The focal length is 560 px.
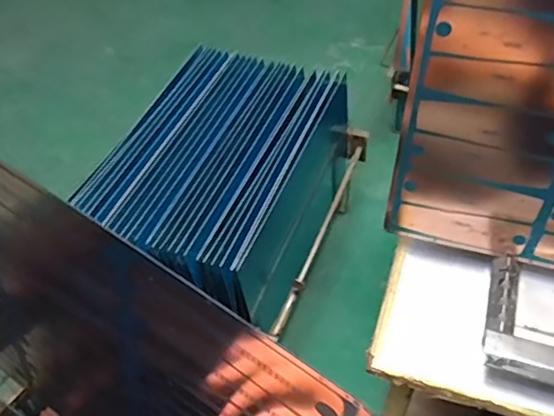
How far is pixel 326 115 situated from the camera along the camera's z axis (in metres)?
1.141

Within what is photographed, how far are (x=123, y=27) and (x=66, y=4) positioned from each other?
21.9cm

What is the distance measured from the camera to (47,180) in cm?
143.7

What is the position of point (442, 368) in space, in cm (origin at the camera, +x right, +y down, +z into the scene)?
(15.9, 15.5, 54.0)

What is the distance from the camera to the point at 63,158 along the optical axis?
147.9cm

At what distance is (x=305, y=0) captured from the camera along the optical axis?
71.70 inches

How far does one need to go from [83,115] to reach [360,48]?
0.843 metres

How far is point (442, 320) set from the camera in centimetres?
58.2

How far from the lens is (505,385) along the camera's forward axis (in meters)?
0.532

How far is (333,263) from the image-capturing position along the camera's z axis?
1.263m

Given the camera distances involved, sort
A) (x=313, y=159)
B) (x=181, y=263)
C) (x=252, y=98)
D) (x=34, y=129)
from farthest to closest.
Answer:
(x=34, y=129)
(x=313, y=159)
(x=252, y=98)
(x=181, y=263)

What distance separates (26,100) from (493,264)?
1457 mm

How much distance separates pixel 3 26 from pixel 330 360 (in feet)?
4.923

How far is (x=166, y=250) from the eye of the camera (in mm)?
825

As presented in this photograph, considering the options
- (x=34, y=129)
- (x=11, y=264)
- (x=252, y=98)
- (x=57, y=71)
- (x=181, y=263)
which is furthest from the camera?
(x=57, y=71)

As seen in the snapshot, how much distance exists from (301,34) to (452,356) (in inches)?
55.74

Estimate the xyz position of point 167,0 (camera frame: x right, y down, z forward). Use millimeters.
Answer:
(-356, -673, 1817)

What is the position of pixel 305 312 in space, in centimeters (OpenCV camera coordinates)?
(6.1, 22.3, 119.7)

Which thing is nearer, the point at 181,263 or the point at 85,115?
the point at 181,263

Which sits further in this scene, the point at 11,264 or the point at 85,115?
the point at 85,115

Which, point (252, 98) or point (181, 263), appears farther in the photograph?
point (252, 98)

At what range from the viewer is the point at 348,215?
1.307 meters

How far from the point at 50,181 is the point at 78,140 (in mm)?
147
